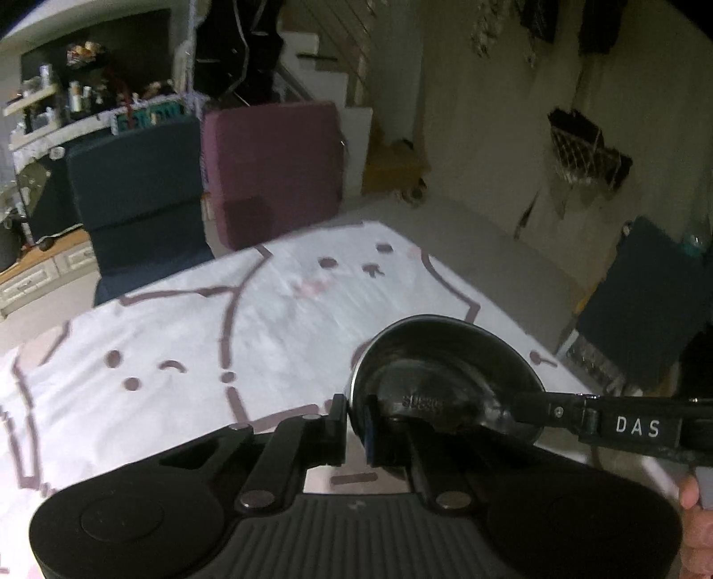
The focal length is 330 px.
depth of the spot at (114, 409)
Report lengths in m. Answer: 0.235 m
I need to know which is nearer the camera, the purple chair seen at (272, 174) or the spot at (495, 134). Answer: the purple chair seen at (272, 174)
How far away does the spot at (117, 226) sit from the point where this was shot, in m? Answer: 0.747 m
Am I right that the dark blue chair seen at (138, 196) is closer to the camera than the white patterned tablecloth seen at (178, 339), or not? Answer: no
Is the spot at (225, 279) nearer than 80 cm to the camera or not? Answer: yes
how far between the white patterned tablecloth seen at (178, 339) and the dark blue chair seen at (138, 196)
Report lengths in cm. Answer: 70.2 cm
